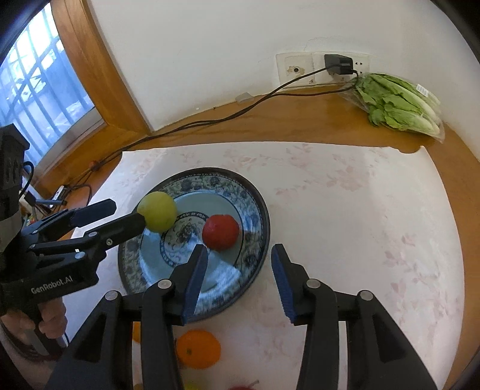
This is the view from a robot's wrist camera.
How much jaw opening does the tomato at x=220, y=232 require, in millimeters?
35 mm.
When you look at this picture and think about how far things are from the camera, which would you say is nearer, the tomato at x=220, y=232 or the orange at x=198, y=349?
The orange.
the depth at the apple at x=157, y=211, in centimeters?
17.5 cm.
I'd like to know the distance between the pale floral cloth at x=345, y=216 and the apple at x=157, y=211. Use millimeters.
189 mm.
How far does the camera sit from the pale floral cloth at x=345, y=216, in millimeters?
163 mm.
